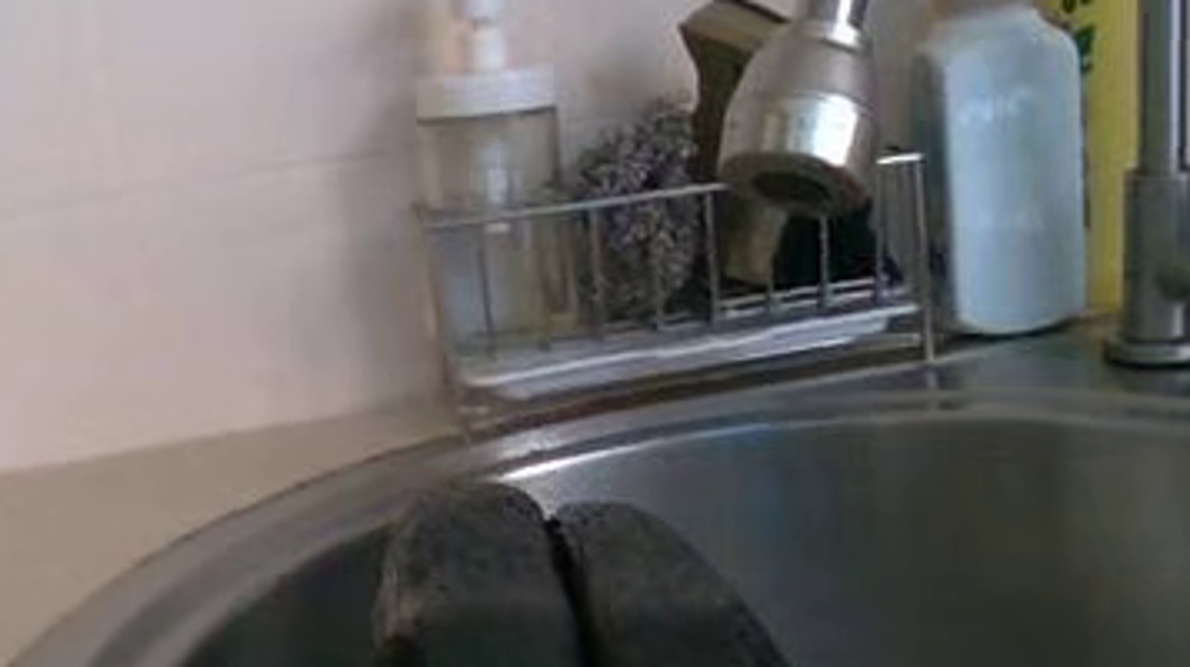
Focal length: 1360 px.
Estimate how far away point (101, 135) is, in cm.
53.9
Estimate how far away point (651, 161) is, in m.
0.50
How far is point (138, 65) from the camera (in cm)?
53.4
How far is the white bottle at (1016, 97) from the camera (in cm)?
50.8
